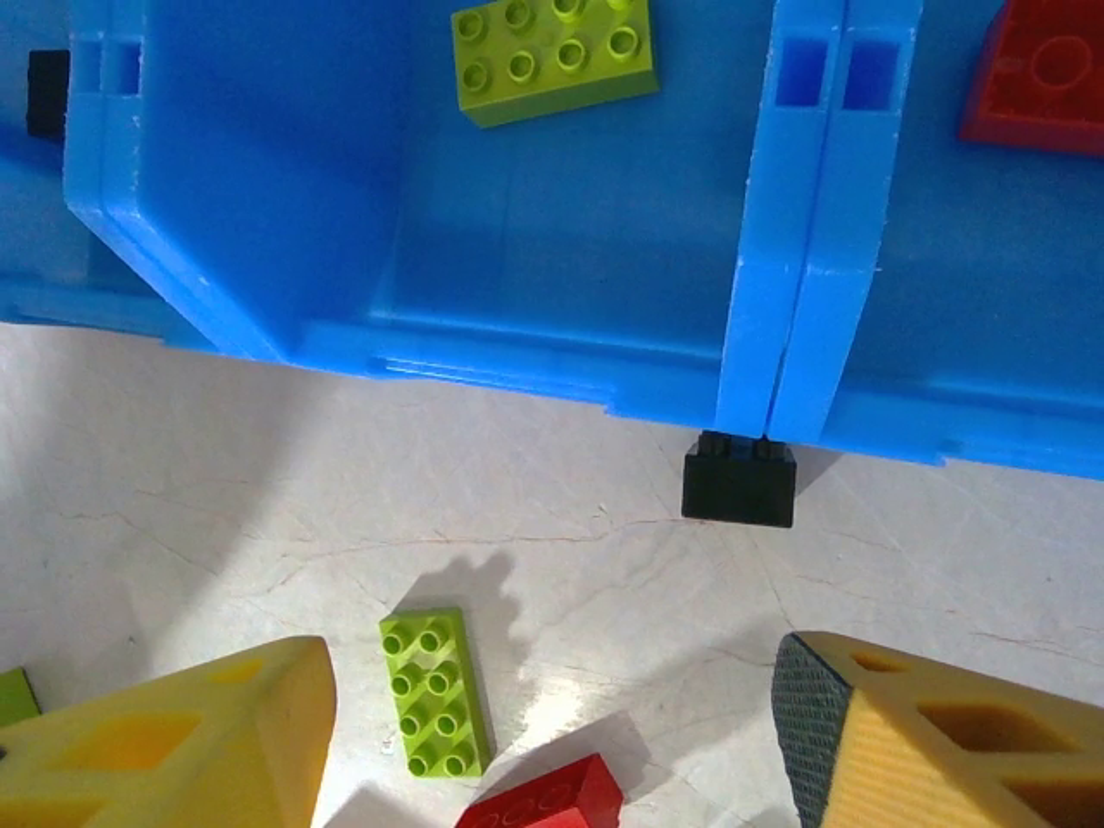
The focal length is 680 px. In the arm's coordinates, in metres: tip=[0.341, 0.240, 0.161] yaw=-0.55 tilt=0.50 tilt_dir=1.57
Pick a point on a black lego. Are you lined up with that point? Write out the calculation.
Black lego: pixel (739, 482)
Spot straight below the gripper: (670, 502)
Gap right in the picture ≈ 0.023 m
Gap up in the picture ≈ 0.012 m
Picture right, in the arm's axes = (cos(yaw), sin(yaw)) = (cos(-0.55), sin(-0.55)) = (0.853, -0.523)
Picture up, in the arm's axes = (-sin(yaw), cos(yaw)) = (0.523, 0.853)
Move = gap right × picture right + gap up × picture up = 0.023 × (0.853, -0.523) + 0.012 × (0.523, 0.853) = (0.026, -0.002) m
Target = tip + move = (0.341, 0.240) + (0.026, -0.002) = (0.367, 0.238) m
Distance to move = √(0.026² + (-0.002)²) = 0.026 m
Lined up (within 0.02 m)? 0.026 ≥ 0.02, so no
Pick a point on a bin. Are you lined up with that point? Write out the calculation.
Bin: pixel (811, 207)
Spot straight below the gripper: (670, 502)
Gap right in the picture ≈ 0.036 m
Gap up in the picture ≈ 0.068 m
Picture right, in the arm's axes = (cos(yaw), sin(yaw)) = (cos(-0.55), sin(-0.55)) = (0.853, -0.523)
Picture up, in the arm's axes = (-sin(yaw), cos(yaw)) = (0.523, 0.853)
Move = gap right × picture right + gap up × picture up = 0.036 × (0.853, -0.523) + 0.068 × (0.523, 0.853) = (0.066, 0.039) m
Target = tip + move = (0.341, 0.240) + (0.066, 0.039) = (0.407, 0.279) m
Distance to move = √(0.066² + 0.039²) = 0.077 m
Lined up (within 0.02 m)? 0.077 ≥ 0.02, so no
